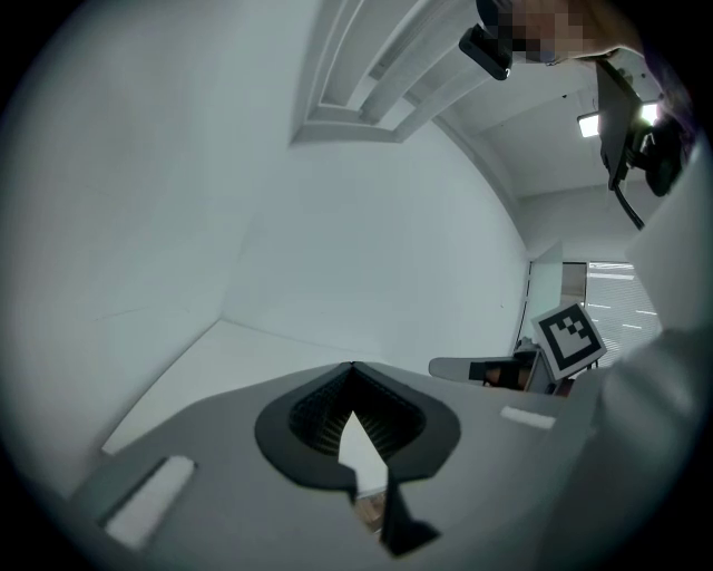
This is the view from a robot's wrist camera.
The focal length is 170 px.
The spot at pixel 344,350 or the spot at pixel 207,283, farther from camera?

spot at pixel 344,350

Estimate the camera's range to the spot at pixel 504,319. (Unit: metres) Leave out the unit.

1.568

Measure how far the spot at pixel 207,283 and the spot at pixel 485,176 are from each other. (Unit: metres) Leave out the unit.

2.616

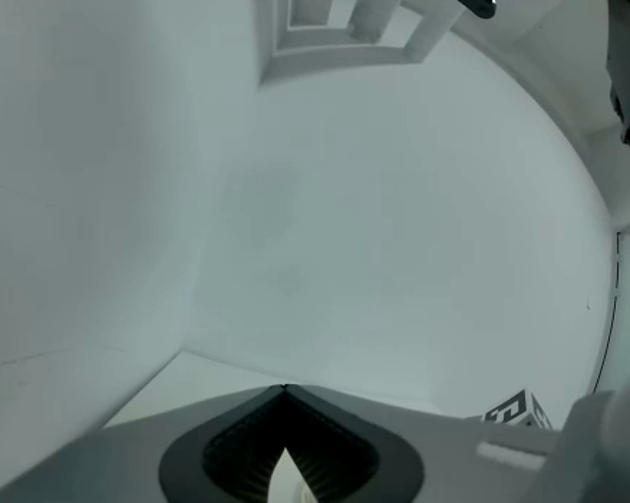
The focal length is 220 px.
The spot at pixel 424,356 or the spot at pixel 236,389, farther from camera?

spot at pixel 424,356

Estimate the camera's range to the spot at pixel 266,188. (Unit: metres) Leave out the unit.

0.556

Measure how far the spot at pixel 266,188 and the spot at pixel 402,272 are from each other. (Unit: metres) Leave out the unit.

0.444

